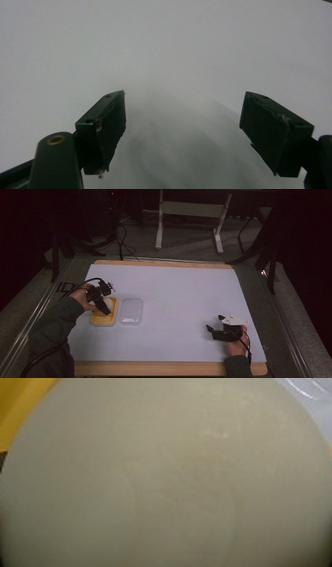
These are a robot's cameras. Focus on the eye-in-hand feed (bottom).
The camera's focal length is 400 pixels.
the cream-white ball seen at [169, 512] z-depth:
7.1 cm
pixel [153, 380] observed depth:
7.0 cm
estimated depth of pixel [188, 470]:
7.0 cm
